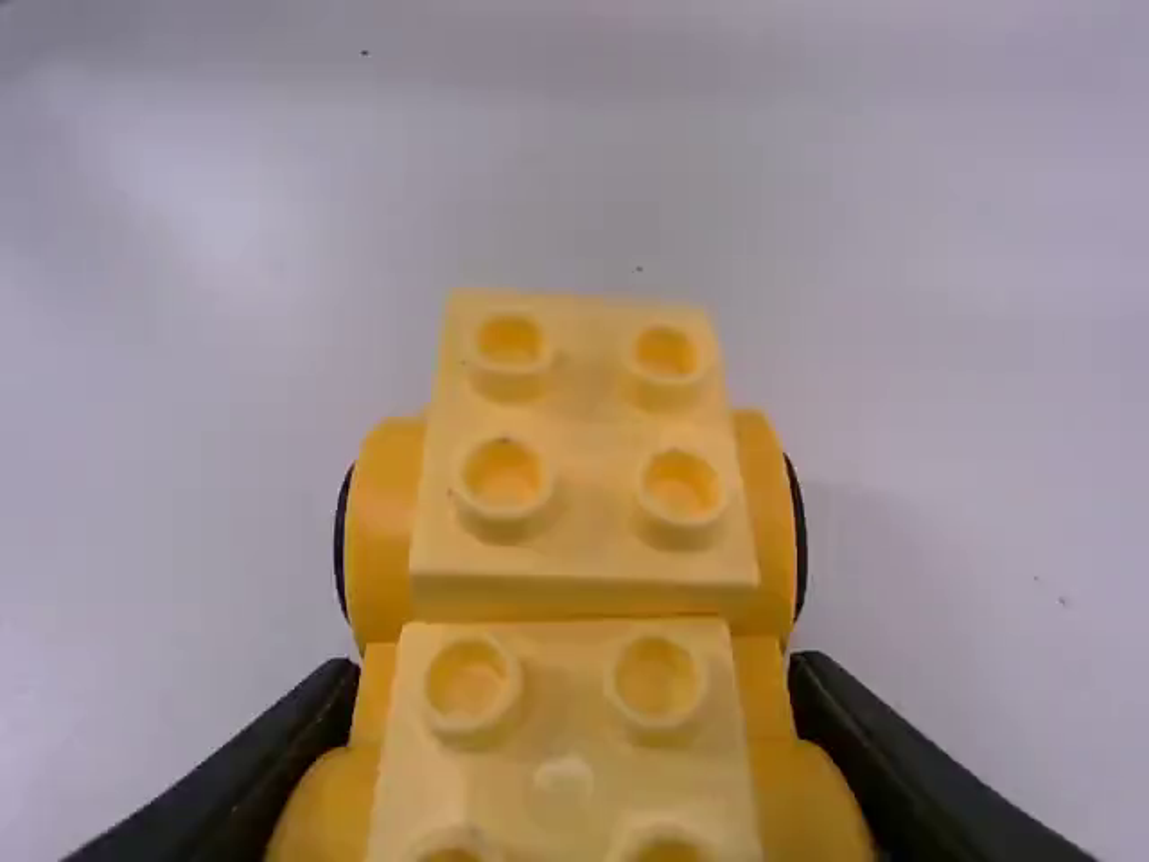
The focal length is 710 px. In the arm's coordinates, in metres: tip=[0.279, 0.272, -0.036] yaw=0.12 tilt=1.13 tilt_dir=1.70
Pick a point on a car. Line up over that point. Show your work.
Car: at (586, 460)
Where the gripper would land: (581, 697)
Offset right in the picture ≈ 0.001 m
Offset up in the picture ≈ 0.013 m
Picture right, in the arm's axes = (cos(yaw), sin(yaw)) = (cos(0.12), sin(0.12)) = (0.993, 0.120)
Picture up, in the arm's axes = (-sin(yaw), cos(yaw)) = (-0.120, 0.993)
Move = offset right × picture right + offset up × picture up = 0.001 × (0.993, 0.120) + 0.013 × (-0.120, 0.993) = (-0.001, 0.013) m
Goal = tip + move = (0.279, 0.272) + (-0.001, 0.013) = (0.278, 0.285) m
Length of the move = √((-0.001)² + 0.013²) = 0.013 m
Lined up before the move (within 0.02 m)? 0.013 < 0.02, so yes
